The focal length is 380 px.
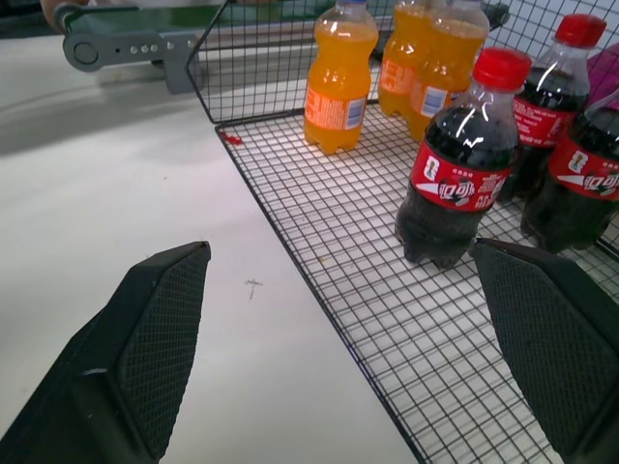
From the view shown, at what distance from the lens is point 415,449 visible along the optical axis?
20.3 cm

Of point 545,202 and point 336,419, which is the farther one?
point 545,202

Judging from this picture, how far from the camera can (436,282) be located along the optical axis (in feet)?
0.947

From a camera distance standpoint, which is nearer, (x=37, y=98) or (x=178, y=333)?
(x=178, y=333)

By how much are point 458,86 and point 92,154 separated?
37.4 centimetres

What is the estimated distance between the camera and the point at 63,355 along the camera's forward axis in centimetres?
6.0

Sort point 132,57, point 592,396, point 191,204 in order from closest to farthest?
point 592,396 < point 191,204 < point 132,57

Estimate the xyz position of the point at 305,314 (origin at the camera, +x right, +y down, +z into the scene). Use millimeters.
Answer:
(0, 57, 259)

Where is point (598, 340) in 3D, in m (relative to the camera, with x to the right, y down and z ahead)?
(0.048, 0.018, 0.062)

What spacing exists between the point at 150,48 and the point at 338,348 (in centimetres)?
38.7

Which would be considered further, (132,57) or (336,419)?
(132,57)

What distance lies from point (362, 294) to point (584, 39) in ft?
0.832

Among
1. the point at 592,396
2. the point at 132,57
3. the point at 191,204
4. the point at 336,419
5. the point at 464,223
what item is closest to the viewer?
the point at 592,396

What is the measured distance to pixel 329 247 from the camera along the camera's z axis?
305 mm

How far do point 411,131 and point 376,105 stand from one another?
77 mm

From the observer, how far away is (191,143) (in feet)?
1.301

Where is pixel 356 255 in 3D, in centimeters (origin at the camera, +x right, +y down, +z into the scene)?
(4.0, 1.9, 30.1)

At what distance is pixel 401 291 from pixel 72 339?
0.244 m

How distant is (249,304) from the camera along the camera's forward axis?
0.854 feet

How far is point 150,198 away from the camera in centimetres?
33.0

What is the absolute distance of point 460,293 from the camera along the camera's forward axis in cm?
28.2

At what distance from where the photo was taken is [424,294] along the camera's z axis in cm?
28.0

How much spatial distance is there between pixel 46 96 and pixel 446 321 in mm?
491
